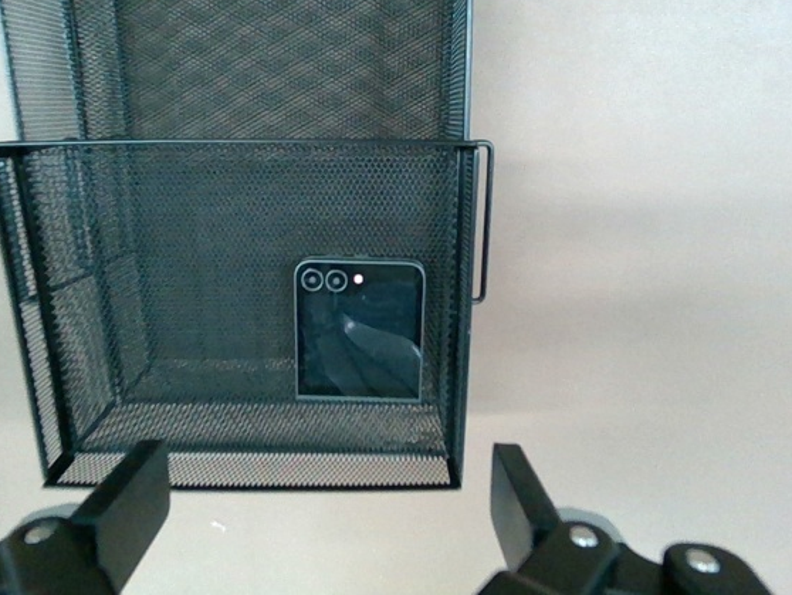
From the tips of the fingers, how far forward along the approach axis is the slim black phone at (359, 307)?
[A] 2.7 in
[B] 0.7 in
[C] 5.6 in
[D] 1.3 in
C
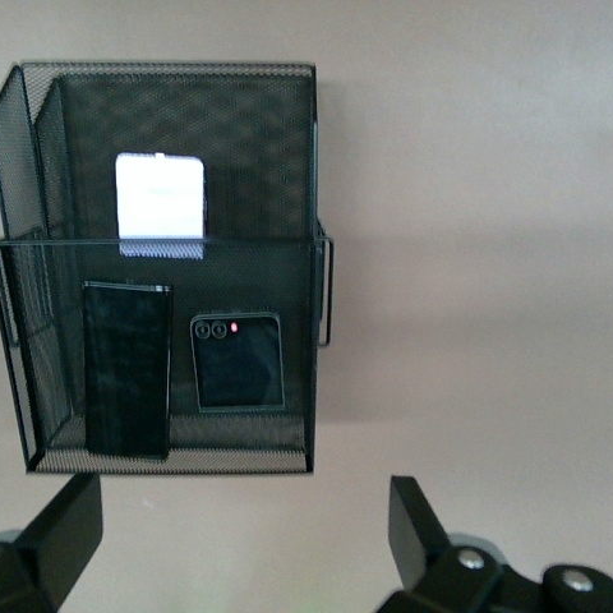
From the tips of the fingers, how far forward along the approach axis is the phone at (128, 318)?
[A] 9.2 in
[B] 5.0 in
A
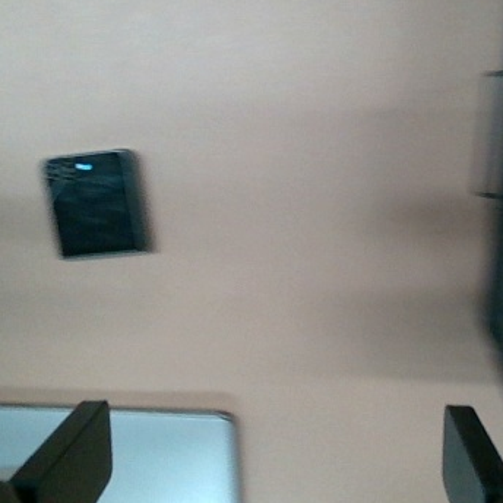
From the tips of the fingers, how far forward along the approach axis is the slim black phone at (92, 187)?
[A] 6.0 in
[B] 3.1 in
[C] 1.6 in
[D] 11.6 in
D
